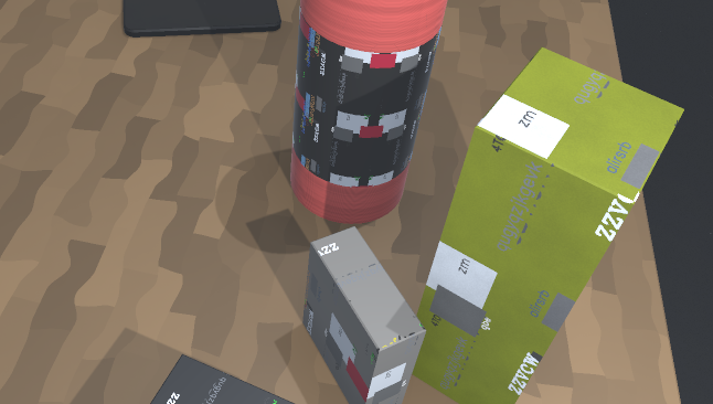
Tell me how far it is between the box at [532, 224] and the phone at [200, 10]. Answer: 17.9 inches.
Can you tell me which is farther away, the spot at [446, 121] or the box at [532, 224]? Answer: The spot at [446, 121].
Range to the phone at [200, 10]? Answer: 26.7 inches.
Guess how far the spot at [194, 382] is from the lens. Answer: 14.2 inches.
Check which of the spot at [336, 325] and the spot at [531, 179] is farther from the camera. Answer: The spot at [336, 325].
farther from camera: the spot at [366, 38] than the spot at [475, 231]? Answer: Yes.
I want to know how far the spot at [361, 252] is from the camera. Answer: 16.3 inches.
